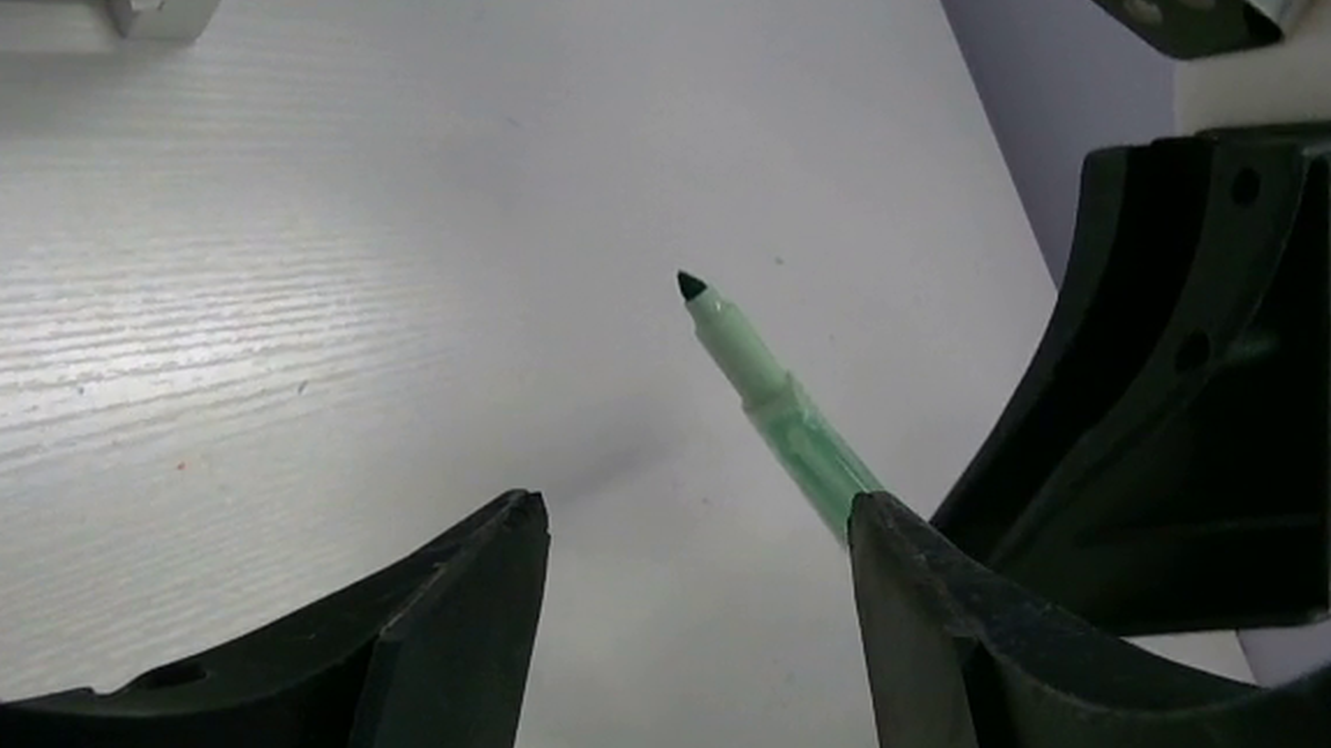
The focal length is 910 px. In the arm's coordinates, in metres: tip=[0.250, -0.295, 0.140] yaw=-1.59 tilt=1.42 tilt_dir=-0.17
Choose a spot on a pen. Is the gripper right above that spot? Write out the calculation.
Pen: at (771, 397)
Where the gripper would land: (358, 638)
Error right in the picture ≈ 0.027 m
Error up in the picture ≈ 0.034 m
Picture right, in the arm's axes = (cos(yaw), sin(yaw)) = (cos(-1.59), sin(-1.59)) = (-0.019, -1.000)
Picture up, in the arm's axes = (-sin(yaw), cos(yaw)) = (1.000, -0.019)
Move = error right * picture right + error up * picture up = 0.027 * (-0.019, -1.000) + 0.034 * (1.000, -0.019) = (0.033, -0.028) m
New position = tip + move = (0.250, -0.295) + (0.033, -0.028) = (0.283, -0.323) m
Distance to move = sqrt(0.033^2 + (-0.028)^2) = 0.043 m
Lined up (within 0.02 m)? 0.043 >= 0.02, so no
